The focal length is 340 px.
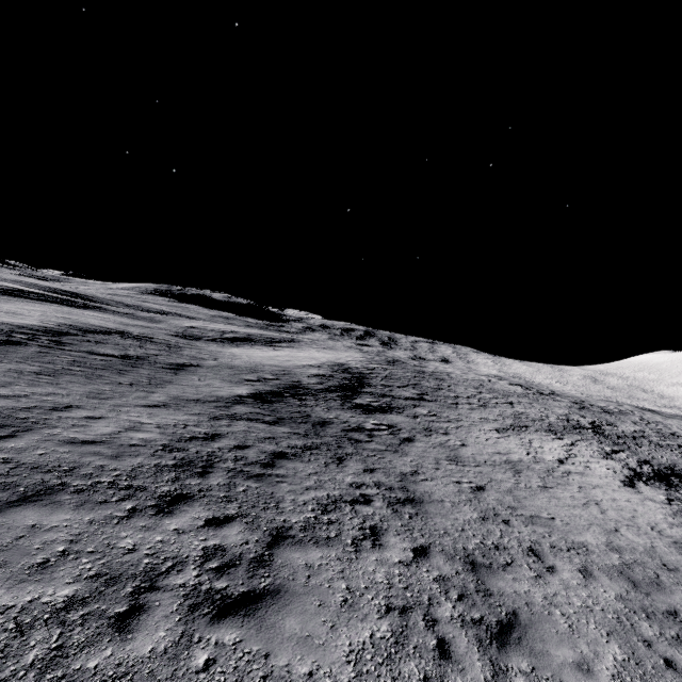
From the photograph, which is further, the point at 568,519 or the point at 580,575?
the point at 568,519

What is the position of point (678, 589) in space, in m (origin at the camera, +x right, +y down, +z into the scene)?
(7.86, 5.80, 7.95)

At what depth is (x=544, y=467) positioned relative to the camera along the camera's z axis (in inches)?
638

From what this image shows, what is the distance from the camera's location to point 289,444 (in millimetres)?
11758

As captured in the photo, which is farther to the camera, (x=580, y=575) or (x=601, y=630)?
(x=580, y=575)

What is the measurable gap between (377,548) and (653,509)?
528 inches

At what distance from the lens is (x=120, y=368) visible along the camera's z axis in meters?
15.9

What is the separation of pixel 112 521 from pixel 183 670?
2908mm

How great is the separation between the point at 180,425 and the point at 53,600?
7047mm

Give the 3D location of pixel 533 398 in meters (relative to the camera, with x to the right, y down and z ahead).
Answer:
(21.06, 6.24, 37.34)

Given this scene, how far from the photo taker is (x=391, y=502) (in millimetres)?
9148

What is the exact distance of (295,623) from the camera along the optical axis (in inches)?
178

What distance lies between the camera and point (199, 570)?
5.00 m

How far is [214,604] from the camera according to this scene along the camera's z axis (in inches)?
176

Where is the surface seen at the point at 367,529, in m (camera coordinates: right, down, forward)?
(0.57, 4.11, 7.45)

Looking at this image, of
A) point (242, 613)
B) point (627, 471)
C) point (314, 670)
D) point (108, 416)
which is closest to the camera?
point (314, 670)

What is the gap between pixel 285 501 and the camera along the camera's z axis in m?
7.75

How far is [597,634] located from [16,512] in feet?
31.7

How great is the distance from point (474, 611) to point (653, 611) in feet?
14.4

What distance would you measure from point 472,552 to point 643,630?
9.80ft

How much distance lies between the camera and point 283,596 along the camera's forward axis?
494cm

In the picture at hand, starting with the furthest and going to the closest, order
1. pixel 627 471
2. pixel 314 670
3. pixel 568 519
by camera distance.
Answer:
pixel 627 471 → pixel 568 519 → pixel 314 670

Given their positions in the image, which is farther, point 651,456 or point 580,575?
point 651,456
